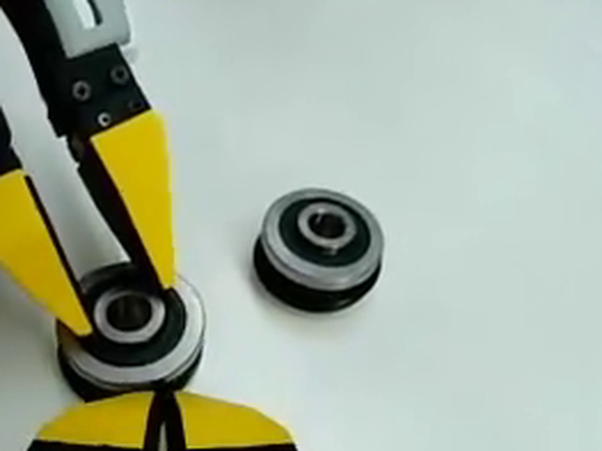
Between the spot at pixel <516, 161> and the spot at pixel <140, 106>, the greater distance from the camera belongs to the spot at pixel <516, 161>.
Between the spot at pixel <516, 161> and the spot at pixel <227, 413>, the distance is 0.213 metres.
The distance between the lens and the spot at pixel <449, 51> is 0.337 metres.
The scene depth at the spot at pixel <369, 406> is 0.141 metres.
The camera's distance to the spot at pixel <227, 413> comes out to 0.097 metres.
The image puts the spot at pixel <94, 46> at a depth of 0.115 metres.
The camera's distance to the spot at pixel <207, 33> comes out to 0.292 metres.
